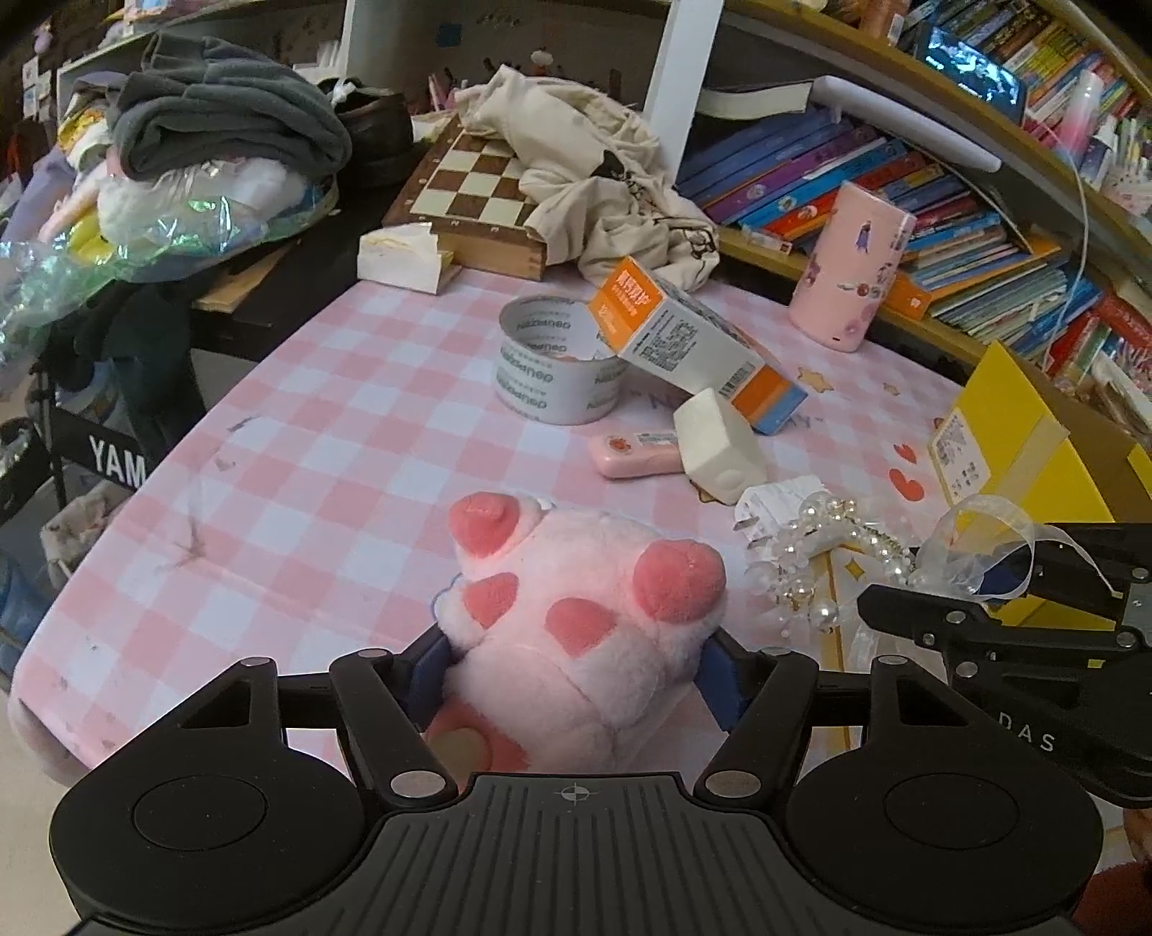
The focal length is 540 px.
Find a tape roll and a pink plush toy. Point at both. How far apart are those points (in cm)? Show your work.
Tape roll: at (554, 359), depth: about 27.9 cm
Pink plush toy: at (576, 613), depth: about 11.8 cm
Difference across the image: about 10.0 cm
Depth difference = 27.9 - 11.8 = 16.1 cm
Distance = sqrt(difference across the image^2 + depth difference^2) = sqrt(10.0^2 + 16.1^2) = 19.0 cm
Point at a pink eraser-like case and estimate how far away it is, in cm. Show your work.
Location: (634, 453)
Opposite edges: (633, 432), (637, 478)
Span in the image = sqrt((637 - 633)^2 + (478 - 432)^2) = 46 px
Physical span: about 2.4 cm
Depth = focal length * physical span / span in the image = 540 * 2.4 / 46 = 28.2 cm
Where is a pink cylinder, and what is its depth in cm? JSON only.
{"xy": [852, 266], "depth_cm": 41.7}
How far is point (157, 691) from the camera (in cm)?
15.6
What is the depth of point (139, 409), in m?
0.292
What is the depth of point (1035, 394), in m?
0.257
